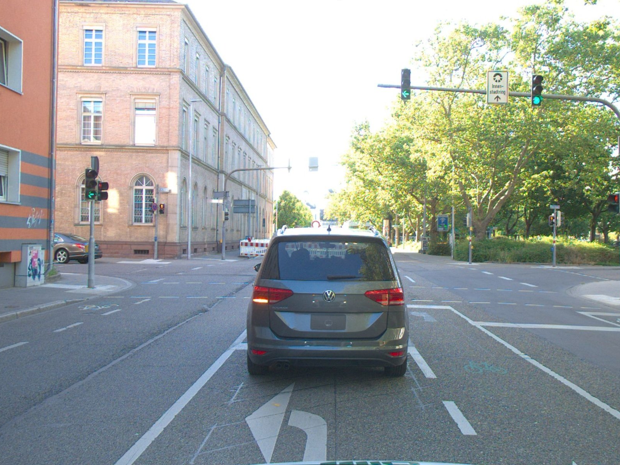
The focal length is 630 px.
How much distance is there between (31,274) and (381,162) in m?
48.2

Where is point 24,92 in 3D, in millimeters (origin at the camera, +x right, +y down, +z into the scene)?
(-7527, -3513, 16816)

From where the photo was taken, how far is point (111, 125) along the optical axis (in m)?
35.6

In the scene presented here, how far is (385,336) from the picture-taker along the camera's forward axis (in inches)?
241

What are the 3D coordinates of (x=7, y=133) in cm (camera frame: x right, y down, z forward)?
(-756, -237, 1599)

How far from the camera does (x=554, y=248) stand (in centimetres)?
3677

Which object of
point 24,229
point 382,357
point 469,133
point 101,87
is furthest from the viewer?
point 469,133

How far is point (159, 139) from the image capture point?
35.5m

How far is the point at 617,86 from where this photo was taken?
37.9m

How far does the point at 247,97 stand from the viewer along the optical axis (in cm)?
5743

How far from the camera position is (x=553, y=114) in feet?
130

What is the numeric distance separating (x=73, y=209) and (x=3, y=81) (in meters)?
19.9

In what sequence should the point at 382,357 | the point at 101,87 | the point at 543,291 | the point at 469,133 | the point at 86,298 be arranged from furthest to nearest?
the point at 469,133, the point at 101,87, the point at 543,291, the point at 86,298, the point at 382,357

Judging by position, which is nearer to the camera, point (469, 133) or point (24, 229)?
point (24, 229)

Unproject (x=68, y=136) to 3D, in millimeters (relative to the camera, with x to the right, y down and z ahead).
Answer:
(-13513, -5097, 35668)

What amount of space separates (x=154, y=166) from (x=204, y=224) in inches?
349

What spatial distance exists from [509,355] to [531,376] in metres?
1.34

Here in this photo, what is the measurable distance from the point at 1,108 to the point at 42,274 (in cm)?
450

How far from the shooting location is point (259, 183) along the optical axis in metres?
72.7

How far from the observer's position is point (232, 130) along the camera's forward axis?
52025 mm

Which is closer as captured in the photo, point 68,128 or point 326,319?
point 326,319

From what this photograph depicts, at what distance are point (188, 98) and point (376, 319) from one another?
3365 centimetres

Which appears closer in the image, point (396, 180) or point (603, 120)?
point (603, 120)
